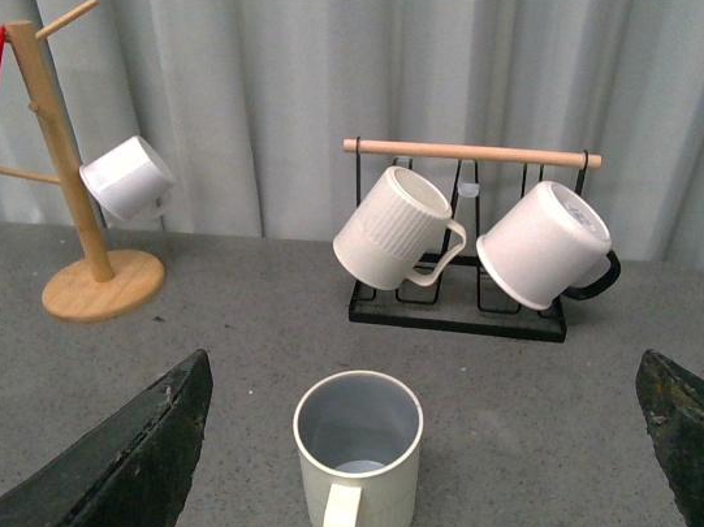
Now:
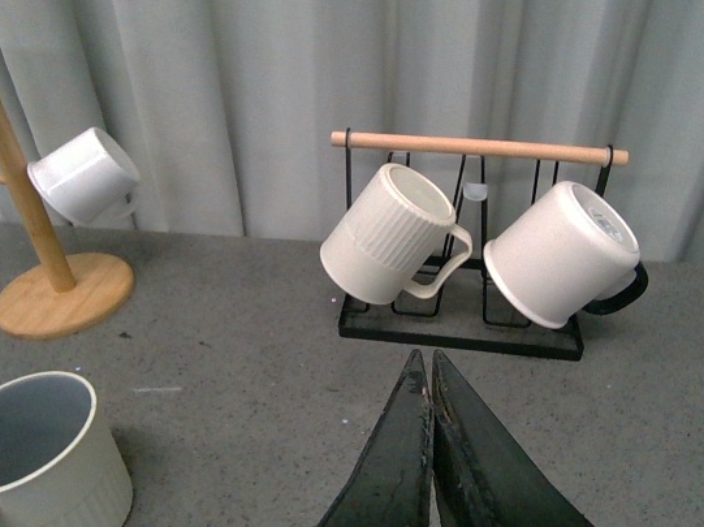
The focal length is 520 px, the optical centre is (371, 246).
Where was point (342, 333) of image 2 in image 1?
[352, 318]
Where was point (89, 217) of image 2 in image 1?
[130, 215]
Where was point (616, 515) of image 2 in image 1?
[589, 465]
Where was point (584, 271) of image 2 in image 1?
[562, 257]
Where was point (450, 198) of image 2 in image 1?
[448, 197]
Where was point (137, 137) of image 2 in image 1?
[170, 146]
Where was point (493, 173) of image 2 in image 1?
[487, 177]
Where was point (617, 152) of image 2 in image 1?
[592, 157]
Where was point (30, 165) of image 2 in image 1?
[82, 168]
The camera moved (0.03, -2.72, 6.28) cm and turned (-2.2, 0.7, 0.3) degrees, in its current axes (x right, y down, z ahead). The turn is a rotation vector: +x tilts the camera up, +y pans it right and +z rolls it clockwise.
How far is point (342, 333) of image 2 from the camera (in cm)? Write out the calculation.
In image 1: (352, 318)
Lens distortion: small
Corrected for the turn = (352, 318) rotated by (2.2, -0.7, -0.3) degrees = (346, 298)
Parallax in y = 298 - 333 = -35 px
Pixels from centre = 298 - 246 = 52 px
Depth = (focal length × move down - pixels from centre × move ahead) / parallax = (520 × (-2.72) - 52 × 6.28) / (-35) = (-1414.4 - 326.56) / (-35) = -1740.96 / (-35) = 49.7 cm
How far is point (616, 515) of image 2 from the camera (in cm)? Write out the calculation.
In image 1: (589, 465)
Lens distortion: small
Corrected for the turn = (589, 465) rotated by (2.2, -0.7, -0.3) degrees = (579, 440)
Parallax in y = 440 - 515 = -75 px
Pixels from centre = 440 - 246 = 194 px
Depth = (focal length × move down - pixels from centre × move ahead) / parallax = (520 × (-2.72) - 194 × 6.28) / (-75) = (-1414.4 - 1218.32) / (-75) = -2632.72 / (-75) = 35.1 cm
